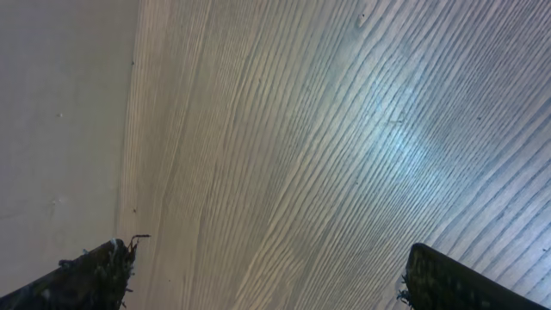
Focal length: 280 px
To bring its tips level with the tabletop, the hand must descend 226mm.
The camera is 295mm above the tabletop.
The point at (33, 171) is 154mm above the tabletop.
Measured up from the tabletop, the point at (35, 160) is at 151mm.
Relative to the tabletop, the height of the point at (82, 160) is 77mm.
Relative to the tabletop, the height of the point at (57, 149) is 119mm.
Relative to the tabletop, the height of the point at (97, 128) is 53mm.
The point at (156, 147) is 0mm above the tabletop.
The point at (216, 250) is 0mm above the tabletop.
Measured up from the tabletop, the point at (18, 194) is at 177mm.
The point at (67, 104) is 103mm above the tabletop.
